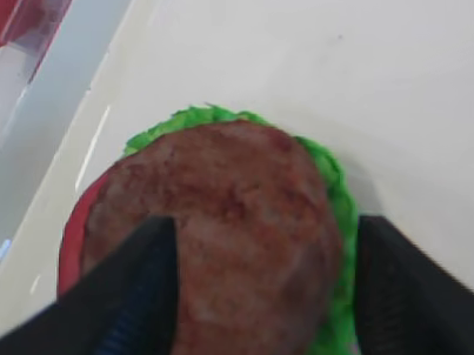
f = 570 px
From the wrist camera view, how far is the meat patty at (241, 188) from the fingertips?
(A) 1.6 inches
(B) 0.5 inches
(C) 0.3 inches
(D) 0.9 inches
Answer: A
